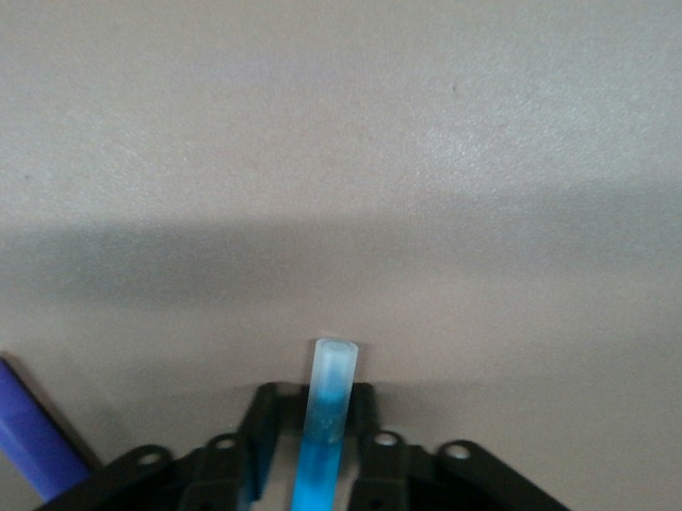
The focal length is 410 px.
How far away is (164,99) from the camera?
0.466ft

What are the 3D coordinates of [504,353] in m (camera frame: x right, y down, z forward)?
(0.060, 0.036, 0.153)

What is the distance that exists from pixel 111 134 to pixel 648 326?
0.677ft

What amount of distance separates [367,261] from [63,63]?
126 millimetres

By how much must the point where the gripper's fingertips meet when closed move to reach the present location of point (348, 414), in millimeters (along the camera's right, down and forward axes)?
(13, -1, -11)

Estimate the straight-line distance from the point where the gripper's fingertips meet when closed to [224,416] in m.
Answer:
0.036

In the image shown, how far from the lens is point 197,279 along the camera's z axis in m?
0.150

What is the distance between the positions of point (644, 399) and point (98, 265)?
21.0 cm

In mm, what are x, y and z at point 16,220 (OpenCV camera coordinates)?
(-119, -13, 148)

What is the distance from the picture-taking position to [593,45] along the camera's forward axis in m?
0.138

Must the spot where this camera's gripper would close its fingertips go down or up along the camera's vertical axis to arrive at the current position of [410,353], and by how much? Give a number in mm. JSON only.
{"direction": "up", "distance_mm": 24}

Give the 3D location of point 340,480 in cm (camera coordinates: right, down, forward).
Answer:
(-0.1, 8.7, 15.9)

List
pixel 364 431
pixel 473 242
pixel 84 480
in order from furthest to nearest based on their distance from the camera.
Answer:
pixel 473 242 > pixel 364 431 > pixel 84 480

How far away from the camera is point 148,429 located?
15.8cm

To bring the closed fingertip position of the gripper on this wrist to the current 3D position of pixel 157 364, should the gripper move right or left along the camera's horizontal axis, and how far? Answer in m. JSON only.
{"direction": "left", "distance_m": 0.060}

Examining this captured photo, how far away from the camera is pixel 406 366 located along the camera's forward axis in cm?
15.4

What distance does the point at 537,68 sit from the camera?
13.9 centimetres

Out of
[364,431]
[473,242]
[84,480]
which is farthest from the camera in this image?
[473,242]

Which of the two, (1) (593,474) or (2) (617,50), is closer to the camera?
(2) (617,50)

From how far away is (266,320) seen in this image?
5.99 inches

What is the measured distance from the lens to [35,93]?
0.142m

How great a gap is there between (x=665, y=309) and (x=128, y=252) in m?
0.198

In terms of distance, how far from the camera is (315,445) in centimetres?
14.5

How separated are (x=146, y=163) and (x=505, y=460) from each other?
0.571 feet

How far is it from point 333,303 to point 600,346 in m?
0.101

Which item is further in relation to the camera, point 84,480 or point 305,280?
point 305,280
